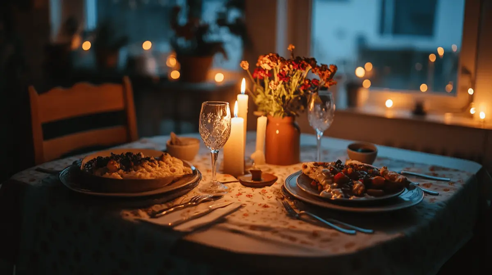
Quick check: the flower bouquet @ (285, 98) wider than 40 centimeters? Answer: no
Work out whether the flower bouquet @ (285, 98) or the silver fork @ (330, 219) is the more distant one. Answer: the flower bouquet
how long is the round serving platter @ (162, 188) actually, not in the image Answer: roughly 28 centimeters
